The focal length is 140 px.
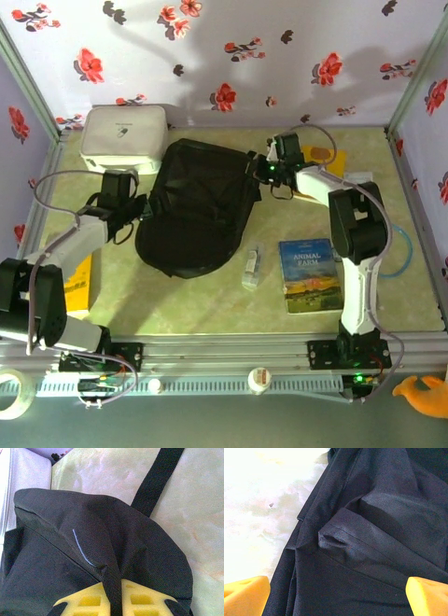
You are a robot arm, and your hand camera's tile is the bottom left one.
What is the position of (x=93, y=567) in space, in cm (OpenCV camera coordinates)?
(-1.1, 2.0, 7.9)

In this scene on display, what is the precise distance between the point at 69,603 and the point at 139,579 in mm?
68

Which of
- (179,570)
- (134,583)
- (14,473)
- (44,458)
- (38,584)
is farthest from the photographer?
(44,458)

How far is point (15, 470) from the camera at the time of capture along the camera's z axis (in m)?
0.297

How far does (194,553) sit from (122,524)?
72mm

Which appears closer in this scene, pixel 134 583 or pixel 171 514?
pixel 134 583

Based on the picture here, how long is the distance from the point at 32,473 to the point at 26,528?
0.176 m

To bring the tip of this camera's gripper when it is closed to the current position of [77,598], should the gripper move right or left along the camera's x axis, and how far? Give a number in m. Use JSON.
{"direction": "left", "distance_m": 0.019}

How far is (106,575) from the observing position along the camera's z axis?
0.072 meters

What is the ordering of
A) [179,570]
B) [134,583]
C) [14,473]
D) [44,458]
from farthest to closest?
[44,458] > [14,473] > [179,570] > [134,583]

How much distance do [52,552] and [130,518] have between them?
113 mm

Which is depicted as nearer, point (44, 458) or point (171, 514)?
point (171, 514)

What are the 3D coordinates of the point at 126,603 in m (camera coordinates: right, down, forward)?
(0.006, 0.032, 0.061)

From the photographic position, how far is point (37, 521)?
186mm

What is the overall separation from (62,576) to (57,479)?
0.830 ft

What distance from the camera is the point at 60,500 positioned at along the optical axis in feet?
0.455

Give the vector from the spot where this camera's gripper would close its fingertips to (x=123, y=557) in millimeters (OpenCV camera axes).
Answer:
(7, -15, 22)

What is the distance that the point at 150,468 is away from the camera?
162 mm

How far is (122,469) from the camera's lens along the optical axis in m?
0.191

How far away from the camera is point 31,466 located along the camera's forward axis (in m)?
0.324

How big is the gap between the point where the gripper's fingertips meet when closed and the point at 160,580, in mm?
45

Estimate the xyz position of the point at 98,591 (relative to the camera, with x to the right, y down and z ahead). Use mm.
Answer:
(-8, 32, 73)

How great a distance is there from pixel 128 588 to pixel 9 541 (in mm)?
224

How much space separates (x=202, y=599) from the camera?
0.381 feet

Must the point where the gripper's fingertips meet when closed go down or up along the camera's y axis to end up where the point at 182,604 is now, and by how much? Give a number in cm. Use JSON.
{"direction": "down", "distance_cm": 2.2}

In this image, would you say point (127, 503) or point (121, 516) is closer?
point (121, 516)

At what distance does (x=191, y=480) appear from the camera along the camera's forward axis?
0.430 feet
